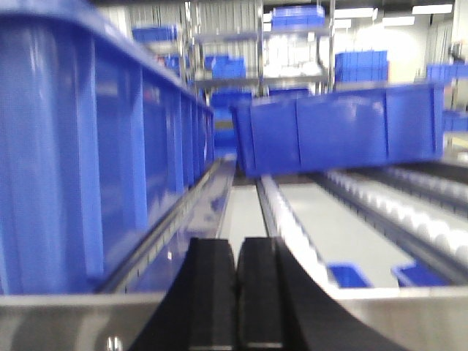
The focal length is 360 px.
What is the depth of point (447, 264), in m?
0.322
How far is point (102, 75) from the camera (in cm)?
24.4
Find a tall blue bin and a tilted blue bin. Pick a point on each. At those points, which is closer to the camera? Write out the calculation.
Tall blue bin: at (88, 145), depth ≈ 21.6 cm
Tilted blue bin: at (339, 128), depth ≈ 78.5 cm
Depths: 21.6 < 78.5
Answer: tall blue bin
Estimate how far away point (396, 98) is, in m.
0.770
